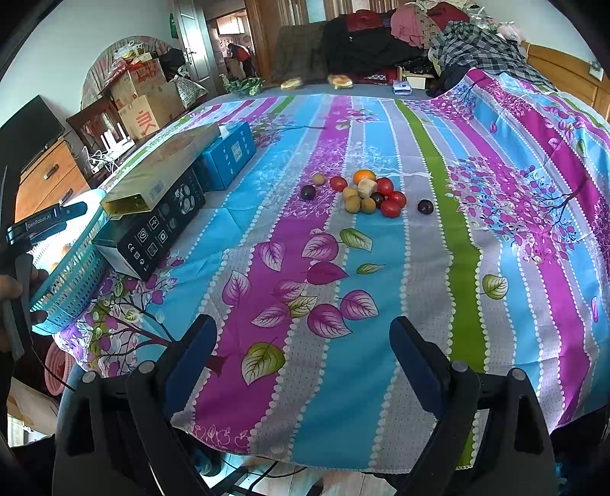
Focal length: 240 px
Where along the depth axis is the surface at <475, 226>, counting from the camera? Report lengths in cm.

29.1

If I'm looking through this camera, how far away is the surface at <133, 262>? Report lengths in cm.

25.2

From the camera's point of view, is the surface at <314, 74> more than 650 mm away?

Yes.

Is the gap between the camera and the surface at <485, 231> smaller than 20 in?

Yes.

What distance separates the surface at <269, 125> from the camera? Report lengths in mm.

627

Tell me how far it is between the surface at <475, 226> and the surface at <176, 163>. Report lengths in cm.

46.7

